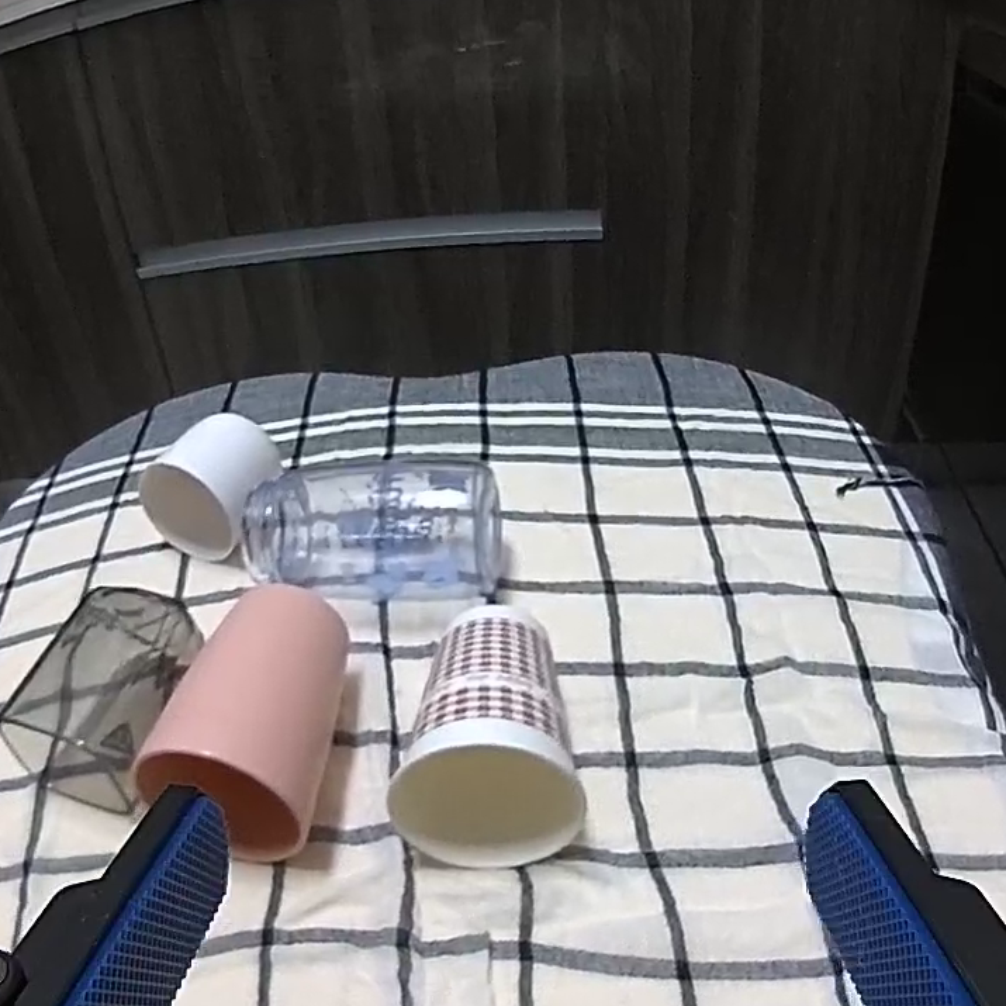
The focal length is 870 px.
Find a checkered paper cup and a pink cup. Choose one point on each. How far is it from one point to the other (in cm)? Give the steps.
Checkered paper cup: pixel (483, 787), depth ≈ 30.9 cm
Pink cup: pixel (248, 723), depth ≈ 31.5 cm
Difference across the image ≈ 9.2 cm
Depth difference = 31.5 - 30.9 = 0.6 cm
Distance = √(difference across the image² + depth difference²) = √(9.2² + 0.6²) = 9.2 cm
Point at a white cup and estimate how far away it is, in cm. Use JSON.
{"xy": [201, 481], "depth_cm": 44.0}
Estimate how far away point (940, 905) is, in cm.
8.4
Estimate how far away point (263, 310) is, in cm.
105.8
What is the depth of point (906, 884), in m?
0.09
